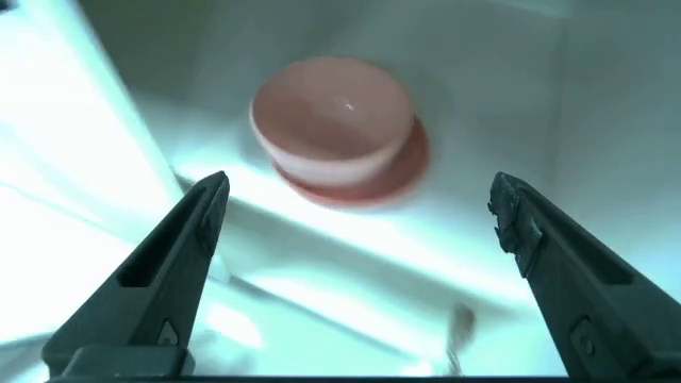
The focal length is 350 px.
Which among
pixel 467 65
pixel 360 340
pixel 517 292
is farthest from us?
pixel 360 340

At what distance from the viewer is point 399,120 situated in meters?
0.296

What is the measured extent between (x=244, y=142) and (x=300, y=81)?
9.0 centimetres

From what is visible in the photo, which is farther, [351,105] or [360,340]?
[360,340]

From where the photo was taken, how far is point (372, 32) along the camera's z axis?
467 millimetres

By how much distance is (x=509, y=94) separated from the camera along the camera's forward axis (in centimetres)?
41.0

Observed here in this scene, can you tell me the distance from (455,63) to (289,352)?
1.796 ft

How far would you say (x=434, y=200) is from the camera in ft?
1.080

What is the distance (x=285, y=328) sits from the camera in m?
0.648

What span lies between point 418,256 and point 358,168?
93 millimetres

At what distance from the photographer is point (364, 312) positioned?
1.786ft

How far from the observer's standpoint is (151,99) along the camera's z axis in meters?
0.398

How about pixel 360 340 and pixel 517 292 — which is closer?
pixel 517 292

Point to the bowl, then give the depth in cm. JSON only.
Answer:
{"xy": [332, 115], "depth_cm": 33.5}

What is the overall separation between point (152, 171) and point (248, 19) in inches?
10.28

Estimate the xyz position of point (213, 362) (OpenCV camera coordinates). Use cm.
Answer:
(-22.2, 31.2, 61.9)

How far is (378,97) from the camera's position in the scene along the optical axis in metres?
0.311

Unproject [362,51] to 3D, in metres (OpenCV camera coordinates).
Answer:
(0.032, -0.177, 0.446)
